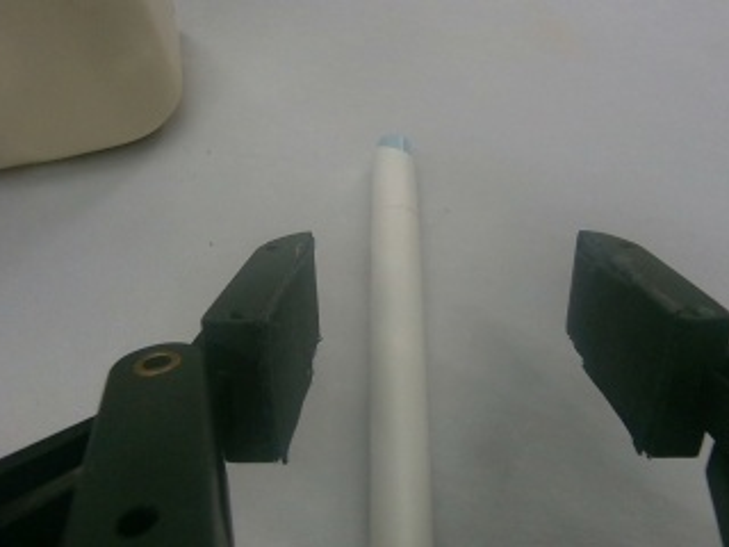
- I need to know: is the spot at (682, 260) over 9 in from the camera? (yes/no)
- No.
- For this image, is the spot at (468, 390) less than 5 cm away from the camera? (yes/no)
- No.
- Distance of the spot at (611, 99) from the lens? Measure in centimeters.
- 16.1 cm.
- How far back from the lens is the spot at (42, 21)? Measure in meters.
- 0.122 m.
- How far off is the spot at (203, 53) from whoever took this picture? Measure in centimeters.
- 18.5 cm.
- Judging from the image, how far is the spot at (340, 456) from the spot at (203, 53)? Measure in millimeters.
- 151 mm.
